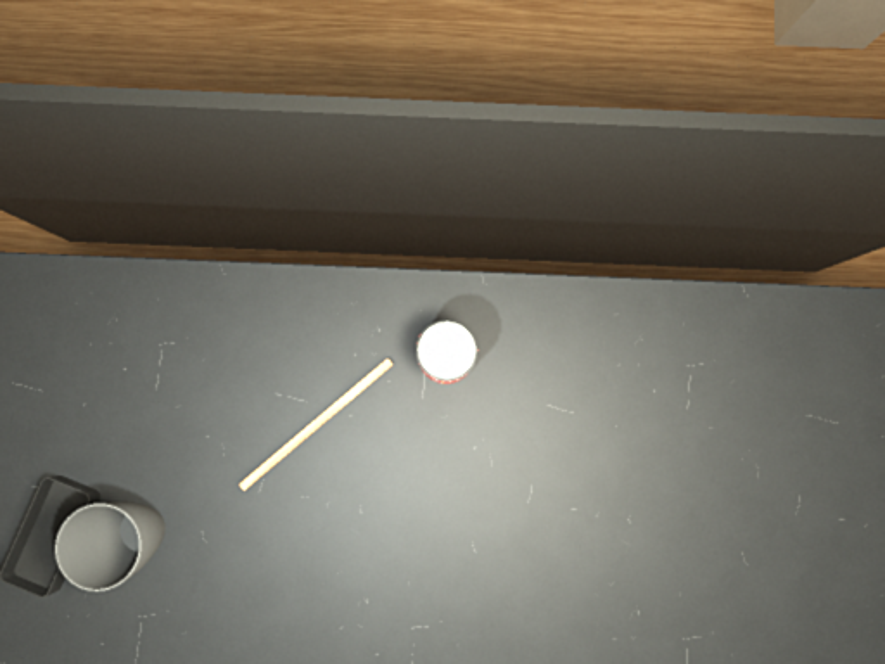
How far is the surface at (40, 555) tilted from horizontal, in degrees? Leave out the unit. 0
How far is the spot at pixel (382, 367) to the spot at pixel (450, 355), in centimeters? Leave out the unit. 13
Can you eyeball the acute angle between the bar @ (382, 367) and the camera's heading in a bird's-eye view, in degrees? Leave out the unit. 47
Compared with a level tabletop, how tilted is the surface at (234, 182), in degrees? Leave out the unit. 90
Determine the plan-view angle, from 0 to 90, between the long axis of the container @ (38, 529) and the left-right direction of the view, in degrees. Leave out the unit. 68
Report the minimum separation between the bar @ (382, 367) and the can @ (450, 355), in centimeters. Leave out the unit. 4
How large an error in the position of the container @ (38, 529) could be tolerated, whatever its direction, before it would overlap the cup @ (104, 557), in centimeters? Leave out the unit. 3
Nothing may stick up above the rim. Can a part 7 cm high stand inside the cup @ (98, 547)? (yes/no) yes
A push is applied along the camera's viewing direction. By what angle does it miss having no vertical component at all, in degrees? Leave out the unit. 84
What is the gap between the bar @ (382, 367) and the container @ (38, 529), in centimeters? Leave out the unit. 19
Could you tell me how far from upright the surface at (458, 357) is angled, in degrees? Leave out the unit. 90
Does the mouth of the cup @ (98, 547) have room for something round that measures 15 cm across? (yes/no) no
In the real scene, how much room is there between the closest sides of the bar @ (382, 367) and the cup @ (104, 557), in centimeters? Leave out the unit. 11
